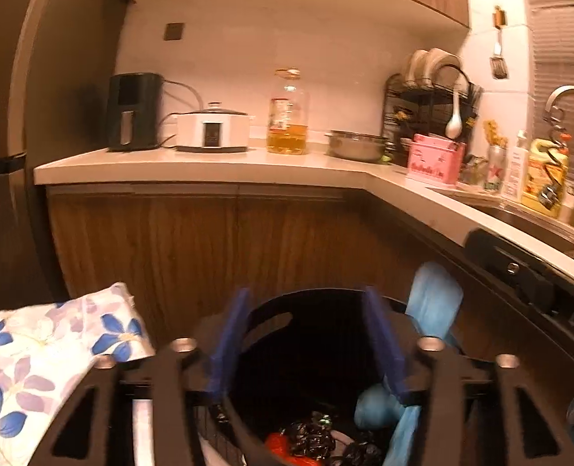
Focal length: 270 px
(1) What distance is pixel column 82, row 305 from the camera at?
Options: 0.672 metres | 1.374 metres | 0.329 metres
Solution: 0.329 metres
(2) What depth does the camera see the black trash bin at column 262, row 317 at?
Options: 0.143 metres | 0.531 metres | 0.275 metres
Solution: 0.275 metres
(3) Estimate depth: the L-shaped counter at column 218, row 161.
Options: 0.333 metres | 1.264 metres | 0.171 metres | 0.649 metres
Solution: 0.649 metres
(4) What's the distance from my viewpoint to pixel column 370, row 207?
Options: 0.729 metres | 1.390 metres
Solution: 0.729 metres
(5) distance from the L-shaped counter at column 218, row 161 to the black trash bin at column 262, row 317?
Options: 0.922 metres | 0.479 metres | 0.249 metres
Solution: 0.479 metres
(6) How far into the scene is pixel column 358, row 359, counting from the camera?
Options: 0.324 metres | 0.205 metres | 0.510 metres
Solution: 0.324 metres
